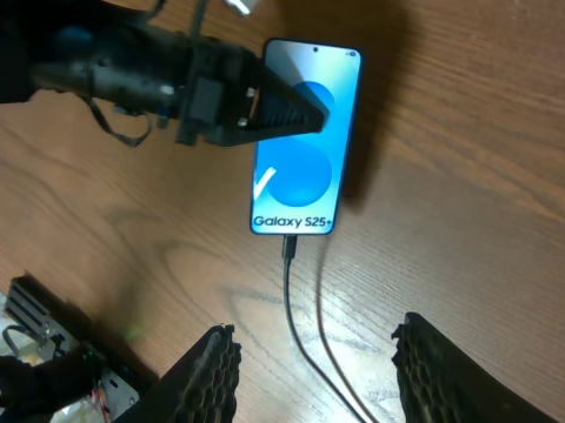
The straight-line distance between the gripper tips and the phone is 0.232 m.
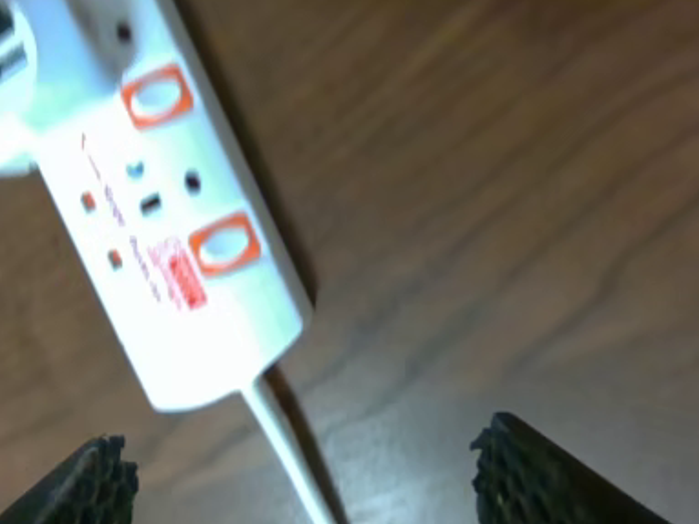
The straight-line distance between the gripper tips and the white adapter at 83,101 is 0.131 m.
